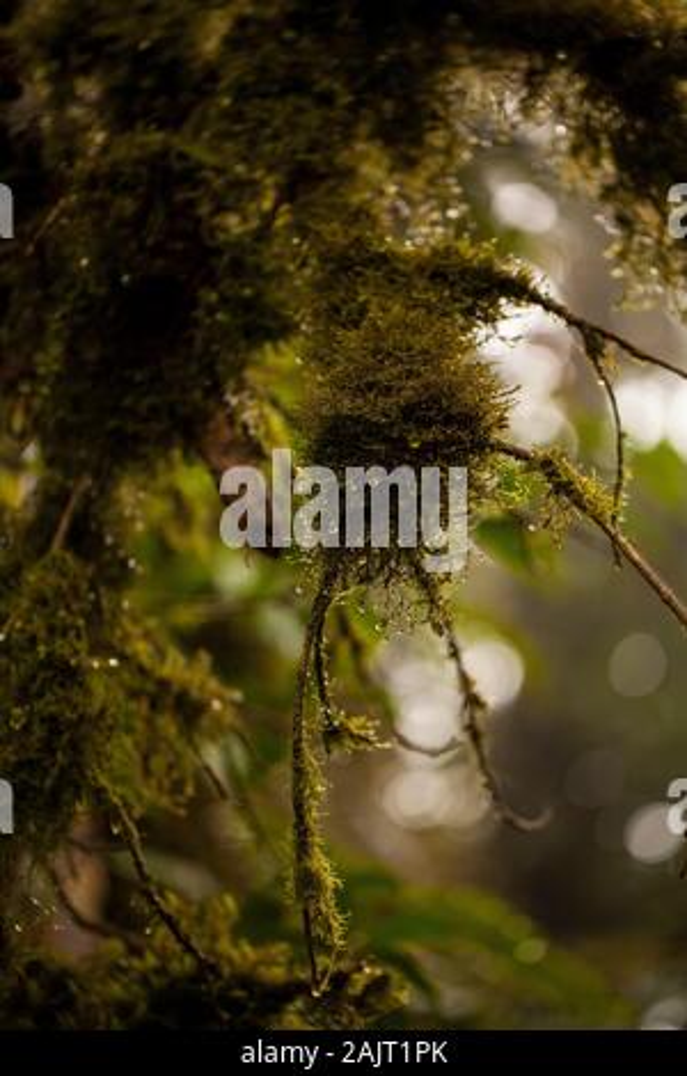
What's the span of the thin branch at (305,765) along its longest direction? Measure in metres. 0.175 metres
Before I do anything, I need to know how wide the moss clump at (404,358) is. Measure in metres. 0.090 metres
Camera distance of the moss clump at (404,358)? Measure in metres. 0.771 metres
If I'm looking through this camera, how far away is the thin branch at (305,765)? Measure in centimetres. 76.5 centimetres
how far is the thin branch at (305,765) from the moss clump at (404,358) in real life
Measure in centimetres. 17.1 centimetres
